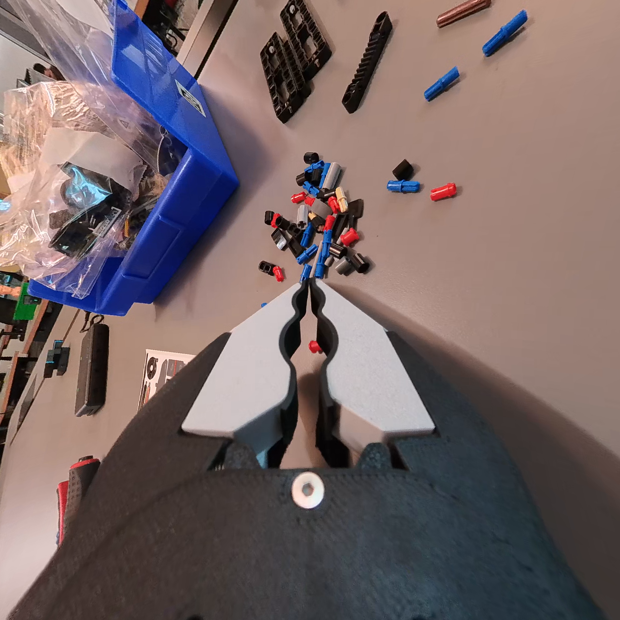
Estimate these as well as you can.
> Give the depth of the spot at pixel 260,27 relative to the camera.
10.9in
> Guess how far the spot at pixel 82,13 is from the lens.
7.4in
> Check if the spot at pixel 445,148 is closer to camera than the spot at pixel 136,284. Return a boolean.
true
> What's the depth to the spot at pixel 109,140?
9.4in
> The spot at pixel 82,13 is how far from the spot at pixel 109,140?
3.1in
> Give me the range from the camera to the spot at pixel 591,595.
2.9in
